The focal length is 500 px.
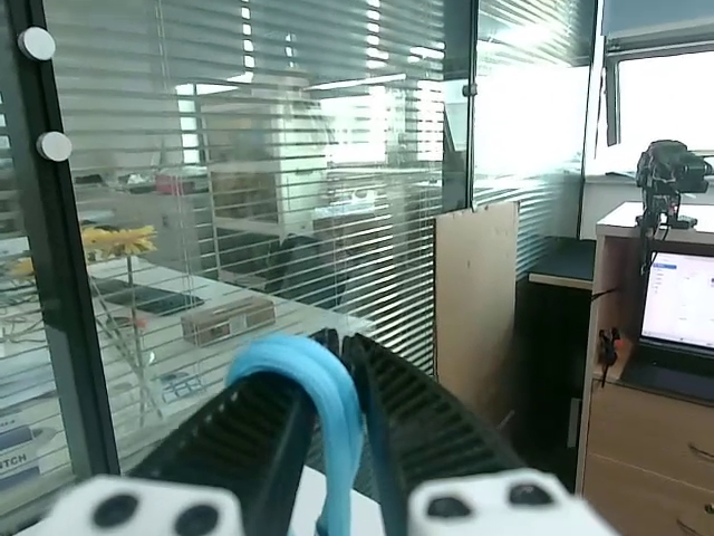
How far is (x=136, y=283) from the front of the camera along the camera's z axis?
706 millimetres

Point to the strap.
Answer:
[293, 360]

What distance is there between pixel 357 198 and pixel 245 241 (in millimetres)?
295

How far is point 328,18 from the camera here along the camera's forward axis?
924 millimetres

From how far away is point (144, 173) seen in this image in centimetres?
68.8

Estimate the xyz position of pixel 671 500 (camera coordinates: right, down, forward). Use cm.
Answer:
(71.7, 55.0, 118.8)

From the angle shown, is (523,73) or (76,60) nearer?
(76,60)

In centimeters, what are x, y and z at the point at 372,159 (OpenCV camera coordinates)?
(0.9, -23.3, 107.2)

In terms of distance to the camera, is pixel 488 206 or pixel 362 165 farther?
pixel 488 206

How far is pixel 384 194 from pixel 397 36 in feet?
1.110

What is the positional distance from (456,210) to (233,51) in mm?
750

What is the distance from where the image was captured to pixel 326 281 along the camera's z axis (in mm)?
1015

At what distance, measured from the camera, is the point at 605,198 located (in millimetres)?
2195

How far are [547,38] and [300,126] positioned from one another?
120.2 cm

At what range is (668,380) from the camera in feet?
3.894

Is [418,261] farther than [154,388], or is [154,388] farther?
[418,261]

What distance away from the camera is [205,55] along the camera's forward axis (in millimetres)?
734

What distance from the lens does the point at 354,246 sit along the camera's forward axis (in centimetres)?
106.5
